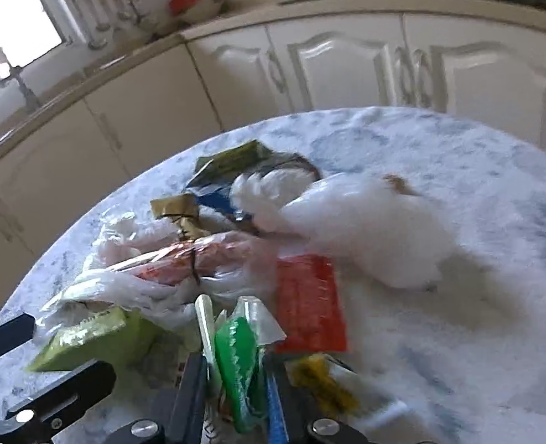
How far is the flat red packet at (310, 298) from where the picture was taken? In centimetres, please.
~16cm
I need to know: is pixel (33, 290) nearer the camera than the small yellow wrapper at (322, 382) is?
No
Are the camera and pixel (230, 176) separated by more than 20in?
No
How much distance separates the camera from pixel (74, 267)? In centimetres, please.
~27cm
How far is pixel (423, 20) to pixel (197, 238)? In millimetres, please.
~691mm
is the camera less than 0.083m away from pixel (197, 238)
No
